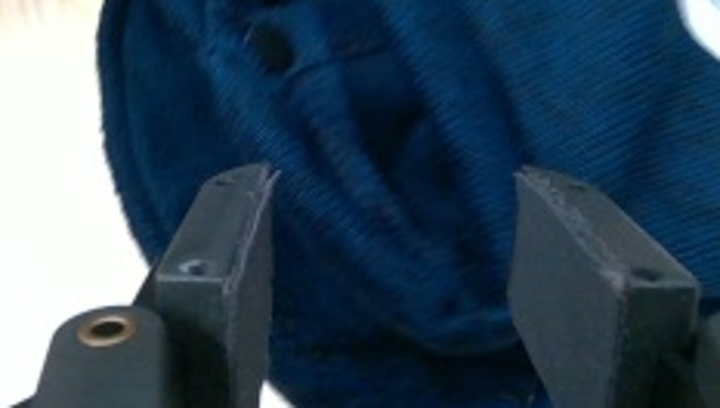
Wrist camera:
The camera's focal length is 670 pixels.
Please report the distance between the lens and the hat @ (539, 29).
154 millimetres
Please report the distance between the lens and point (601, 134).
150 millimetres
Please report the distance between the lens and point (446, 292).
143 millimetres
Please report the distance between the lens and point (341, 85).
150 millimetres
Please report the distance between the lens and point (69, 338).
67 millimetres
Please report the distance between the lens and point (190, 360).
72 millimetres
